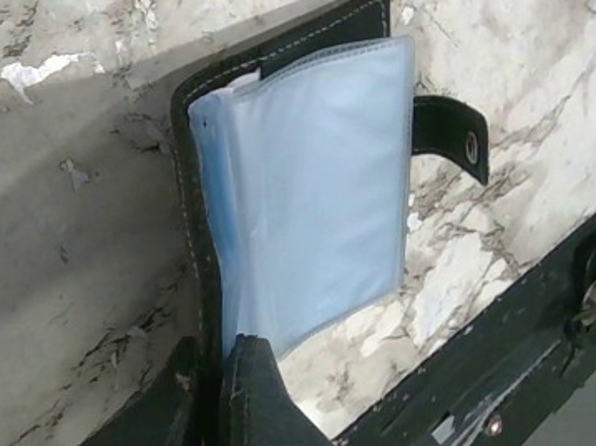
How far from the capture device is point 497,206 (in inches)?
12.72

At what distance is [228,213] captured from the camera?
18.2cm

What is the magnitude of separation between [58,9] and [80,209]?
47 millimetres

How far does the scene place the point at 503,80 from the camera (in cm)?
29.5

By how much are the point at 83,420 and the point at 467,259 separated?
18.7cm

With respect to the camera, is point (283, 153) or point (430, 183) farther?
point (430, 183)

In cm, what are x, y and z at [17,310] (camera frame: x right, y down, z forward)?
(-6.7, 2.1, 16.8)

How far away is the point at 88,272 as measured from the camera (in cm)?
17.9

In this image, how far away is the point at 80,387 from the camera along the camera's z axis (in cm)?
18.7

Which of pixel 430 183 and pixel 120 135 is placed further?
pixel 430 183

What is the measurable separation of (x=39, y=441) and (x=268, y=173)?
0.093 metres

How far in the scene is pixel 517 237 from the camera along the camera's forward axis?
1.134 ft

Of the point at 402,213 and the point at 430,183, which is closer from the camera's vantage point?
the point at 402,213

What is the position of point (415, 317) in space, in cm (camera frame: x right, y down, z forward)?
(4.9, 4.0, 30.2)

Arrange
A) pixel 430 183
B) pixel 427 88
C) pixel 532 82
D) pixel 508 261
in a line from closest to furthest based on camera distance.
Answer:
pixel 427 88, pixel 430 183, pixel 532 82, pixel 508 261

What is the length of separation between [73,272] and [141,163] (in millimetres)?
32

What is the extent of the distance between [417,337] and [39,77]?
0.201 metres

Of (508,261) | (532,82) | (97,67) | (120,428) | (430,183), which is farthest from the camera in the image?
(508,261)

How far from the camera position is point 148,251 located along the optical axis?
191 millimetres

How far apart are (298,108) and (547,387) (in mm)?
299

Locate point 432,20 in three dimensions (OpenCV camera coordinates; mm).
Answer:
(45, -68, 250)

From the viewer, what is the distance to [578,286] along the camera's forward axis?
1.347 ft

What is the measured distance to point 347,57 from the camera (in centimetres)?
20.0
